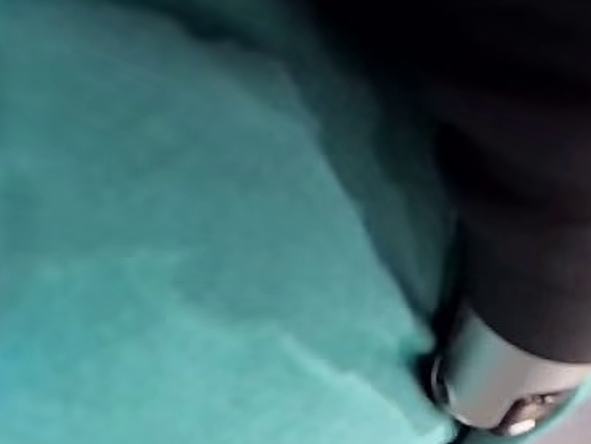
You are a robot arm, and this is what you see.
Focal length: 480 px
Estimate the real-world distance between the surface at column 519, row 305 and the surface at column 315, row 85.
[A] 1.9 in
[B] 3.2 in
[A] 1.9 in
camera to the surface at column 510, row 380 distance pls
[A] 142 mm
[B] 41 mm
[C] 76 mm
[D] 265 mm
[C] 76 mm
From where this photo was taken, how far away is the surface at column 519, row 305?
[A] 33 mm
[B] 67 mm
[B] 67 mm
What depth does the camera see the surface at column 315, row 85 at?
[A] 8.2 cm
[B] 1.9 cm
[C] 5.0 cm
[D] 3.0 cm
[A] 8.2 cm
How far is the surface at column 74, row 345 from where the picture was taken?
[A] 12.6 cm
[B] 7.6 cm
[B] 7.6 cm
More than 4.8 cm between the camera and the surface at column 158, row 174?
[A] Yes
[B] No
[A] Yes
